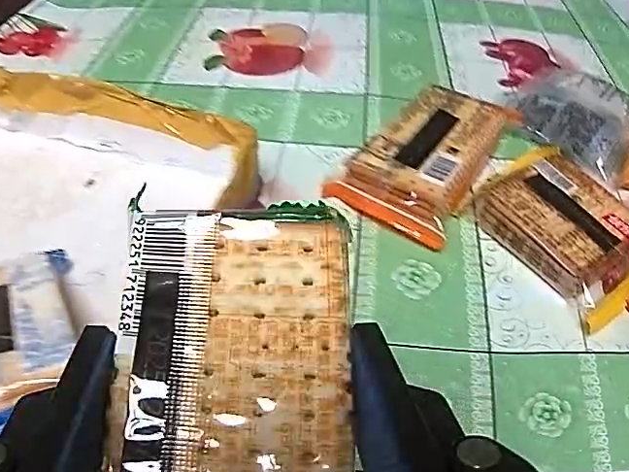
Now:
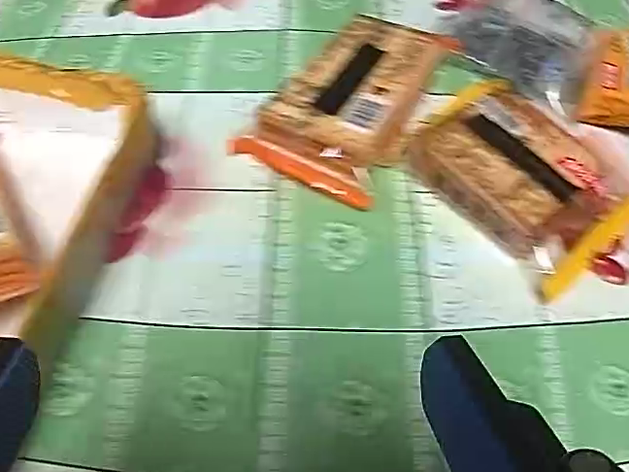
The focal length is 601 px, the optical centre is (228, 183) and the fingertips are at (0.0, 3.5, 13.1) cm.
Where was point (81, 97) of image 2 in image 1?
[191, 135]
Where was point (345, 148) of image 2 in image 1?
[422, 196]
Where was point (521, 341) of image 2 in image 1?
[567, 365]
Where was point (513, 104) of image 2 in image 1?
[566, 168]
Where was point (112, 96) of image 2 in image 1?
[222, 136]
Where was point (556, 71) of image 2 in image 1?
[604, 142]
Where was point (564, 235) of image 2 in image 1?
[606, 280]
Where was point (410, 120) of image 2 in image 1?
[477, 178]
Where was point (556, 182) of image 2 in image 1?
[601, 233]
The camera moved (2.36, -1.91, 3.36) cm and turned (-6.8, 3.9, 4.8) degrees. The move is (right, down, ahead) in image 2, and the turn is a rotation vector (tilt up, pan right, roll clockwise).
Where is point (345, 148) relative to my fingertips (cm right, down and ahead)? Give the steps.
Match in image 1: (422, 196)
Lens distortion: small
Corrected for the turn = (422, 196) rotated by (6.8, -3.9, -4.8) degrees = (376, 111)
Disparity in y = 111 - 148 = -37 px
Pixels from centre = 111 - 183 = -72 px
Depth = (focal length * move down - pixels from centre * move ahead) / disparity = (601 * (-1.91) - (-72) * 3.36) / (-37) = (-1147.91 - (-241.92)) / (-37) = -905.99 / (-37) = 24.5 cm
Right of the camera = (x - centre x) * depth / focal length = (345 - 228) * 24.5 / 601 = 4.8 cm
Down from the camera = (y - centre y) * depth / focal length = (148 - 183) * 24.5 / 601 = -1.4 cm
From the fingertips = (right, down, depth) - fingertips = (4.8, -1.4, 24.5) - (0.0, 3.5, 13.1) = (4.8, -4.9, 11.4) cm
Would closing now pinch that exact spot? no
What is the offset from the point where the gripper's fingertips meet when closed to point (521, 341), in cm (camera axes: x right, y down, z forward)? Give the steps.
Match in image 1: (567, 365)
Lens distortion: too large to triangulate
Depth by eye: about 19.3 cm
Right of the camera: about 10.6 cm
Down from the camera: about 5.7 cm
From the fingertips = (right, down, depth) - fingertips = (10.6, 5.7, 19.3) - (0.0, 3.5, 13.1) = (10.6, 2.2, 6.2) cm
Would closing now pinch that exact spot? no
